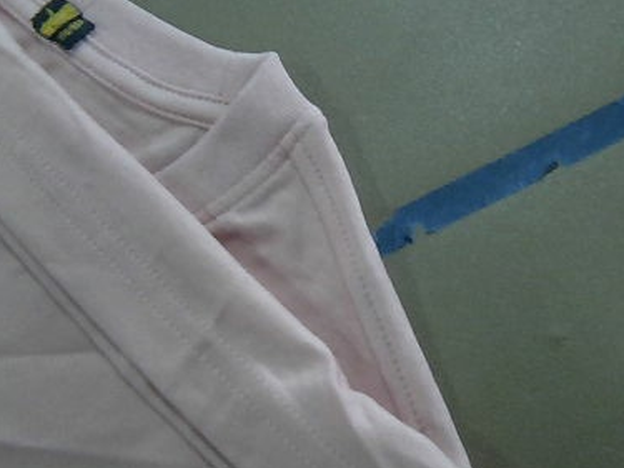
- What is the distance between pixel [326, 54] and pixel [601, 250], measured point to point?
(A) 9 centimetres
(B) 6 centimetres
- (A) 9 centimetres
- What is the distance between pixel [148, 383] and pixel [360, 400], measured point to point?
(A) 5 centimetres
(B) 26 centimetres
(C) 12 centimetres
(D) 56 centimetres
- (A) 5 centimetres
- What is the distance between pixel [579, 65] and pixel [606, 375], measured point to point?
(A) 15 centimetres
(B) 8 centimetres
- (B) 8 centimetres
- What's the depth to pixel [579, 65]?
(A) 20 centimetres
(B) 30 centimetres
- (A) 20 centimetres
